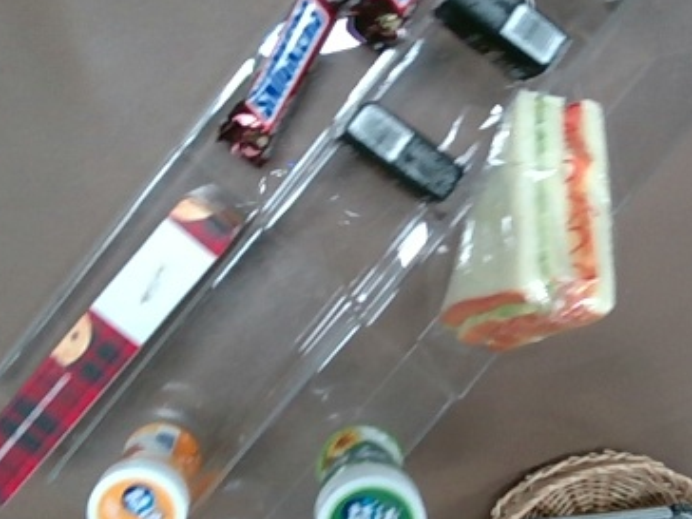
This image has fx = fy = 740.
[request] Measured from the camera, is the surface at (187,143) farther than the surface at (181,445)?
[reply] yep
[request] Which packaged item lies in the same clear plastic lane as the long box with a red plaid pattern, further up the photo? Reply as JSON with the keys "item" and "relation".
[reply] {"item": "Snickers bar", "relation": "in the same clear lane as the plaid box"}
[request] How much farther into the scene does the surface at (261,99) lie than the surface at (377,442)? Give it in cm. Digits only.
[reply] 9.2
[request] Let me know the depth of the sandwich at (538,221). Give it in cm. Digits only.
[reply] 34.7
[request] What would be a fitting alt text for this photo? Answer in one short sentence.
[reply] Assorted snacks and white-capped containers lie in and around clear plastic lanes on a brown surface, with a wicker basket in the corner.
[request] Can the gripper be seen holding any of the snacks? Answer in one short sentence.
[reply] No, the gripper is not seen holding any of the snacks.
